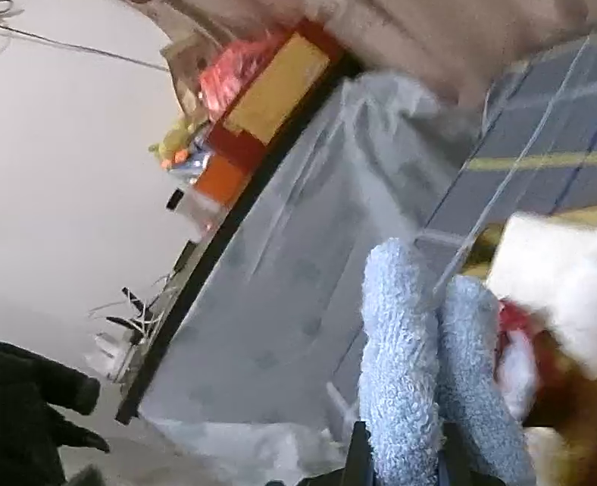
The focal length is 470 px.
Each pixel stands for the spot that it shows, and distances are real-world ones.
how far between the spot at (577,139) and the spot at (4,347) My estimate is 48.1 in.
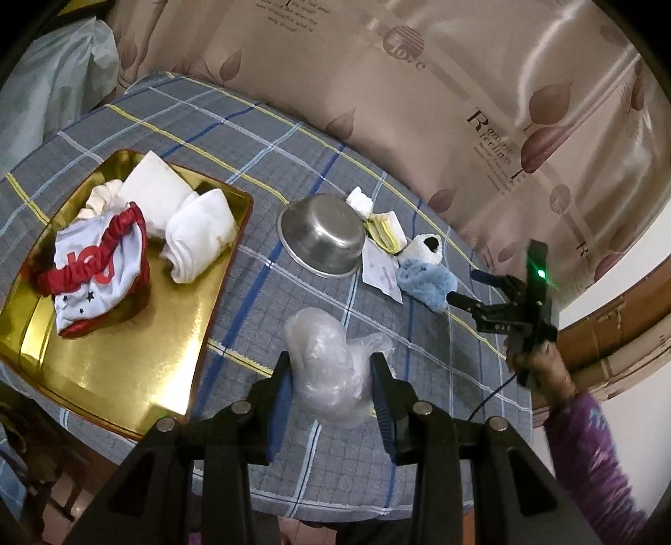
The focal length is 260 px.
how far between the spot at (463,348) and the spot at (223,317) My estimate is 15.5 in.
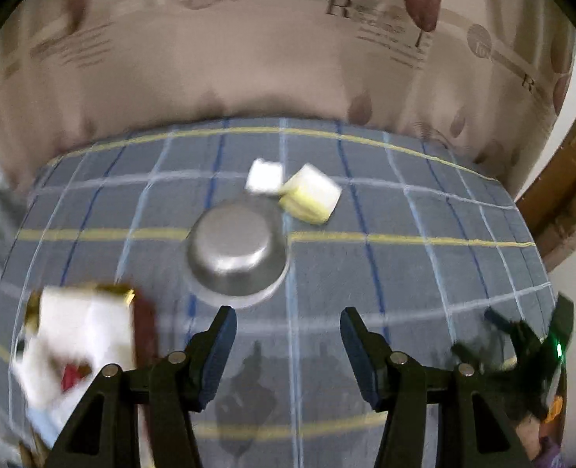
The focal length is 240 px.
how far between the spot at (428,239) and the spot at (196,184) My estimate is 14.0 in.
